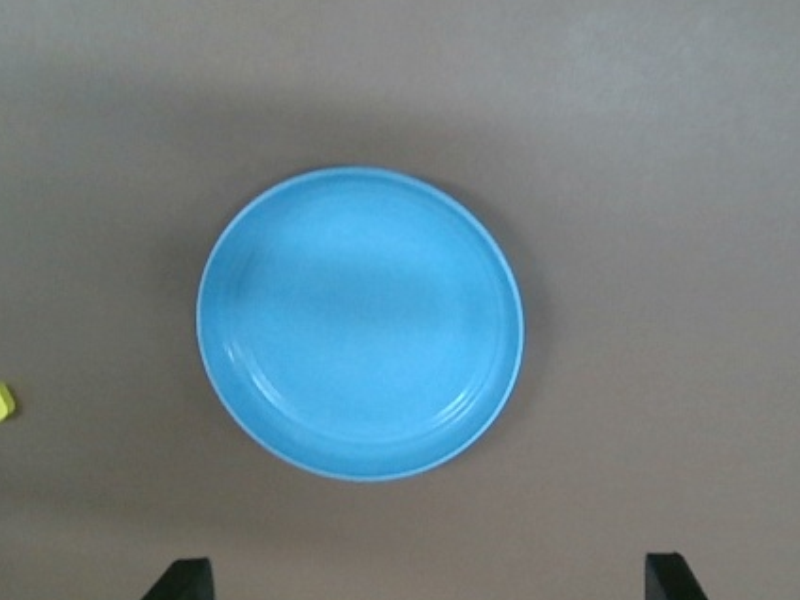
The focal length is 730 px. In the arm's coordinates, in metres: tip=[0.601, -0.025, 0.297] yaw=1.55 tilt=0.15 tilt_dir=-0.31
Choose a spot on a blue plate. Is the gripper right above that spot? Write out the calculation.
Blue plate: at (365, 333)
Where the gripper would land: (477, 274)
Gap right in the image: about -0.071 m
Gap up in the image: about -0.038 m
Image right, in the arm's axes = (cos(yaw), sin(yaw)) = (cos(1.55), sin(1.55)) = (0.021, 1.000)
Image up, in the arm's axes = (-sin(yaw), cos(yaw)) = (-1.000, 0.021)
Move = gap right * image right + gap up * image up = -0.071 * (0.021, 1.000) + (-0.038) * (-1.000, 0.021) = (0.037, -0.072) m
Goal = tip + move = (0.601, -0.025) + (0.037, -0.072) = (0.638, -0.097) m
Distance to move = sqrt(0.037^2 + (-0.072)^2) = 0.081 m
Lined up (within 0.02 m)? 0.081 >= 0.02, so no
